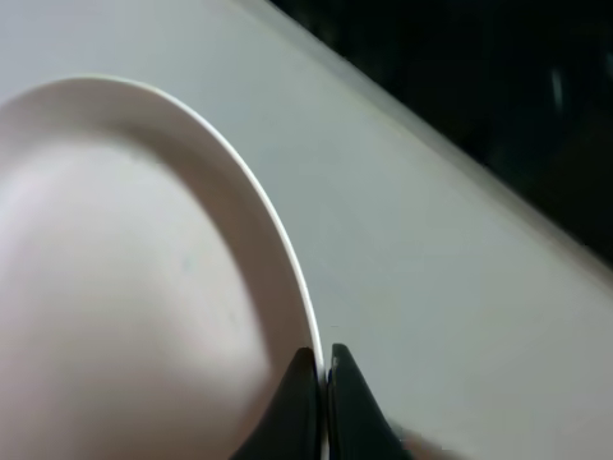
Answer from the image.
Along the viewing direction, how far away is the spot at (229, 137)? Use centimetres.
~44.3 centimetres.
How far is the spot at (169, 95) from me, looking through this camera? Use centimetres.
~42.1 centimetres.
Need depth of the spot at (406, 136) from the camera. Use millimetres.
~449 millimetres.
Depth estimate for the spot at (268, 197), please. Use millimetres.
~472 millimetres.
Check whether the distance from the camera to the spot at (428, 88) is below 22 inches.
Yes.
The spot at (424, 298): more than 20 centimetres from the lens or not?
Yes.
